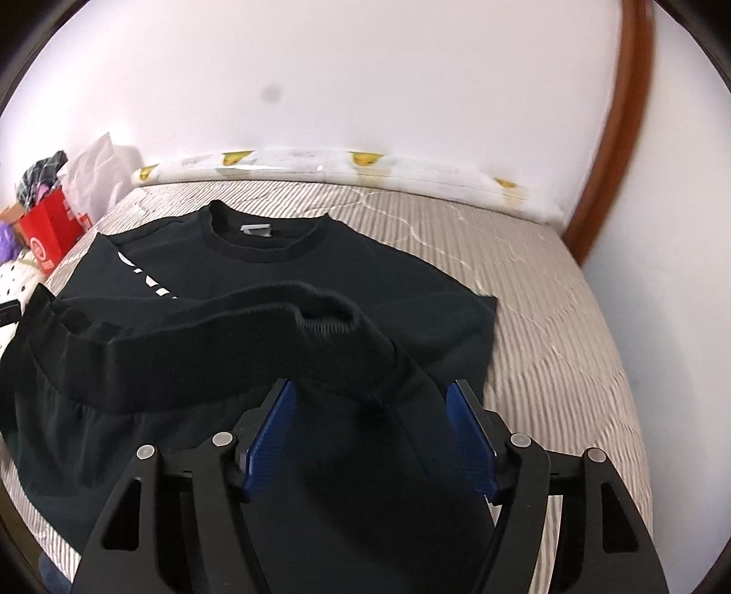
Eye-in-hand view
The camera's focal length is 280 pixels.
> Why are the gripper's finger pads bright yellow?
They aren't yellow; the pads on the gripper are blue.
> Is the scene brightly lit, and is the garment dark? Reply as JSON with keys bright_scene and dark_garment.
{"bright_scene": true, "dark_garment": true}
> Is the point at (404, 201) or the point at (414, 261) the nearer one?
point at (414, 261)
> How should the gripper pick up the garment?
Pinch the fabric gently and lift slowly.
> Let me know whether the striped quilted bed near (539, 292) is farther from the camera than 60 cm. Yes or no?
No.
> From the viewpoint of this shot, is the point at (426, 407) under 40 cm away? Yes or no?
Yes.
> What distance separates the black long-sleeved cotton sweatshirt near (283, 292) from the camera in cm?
16.1
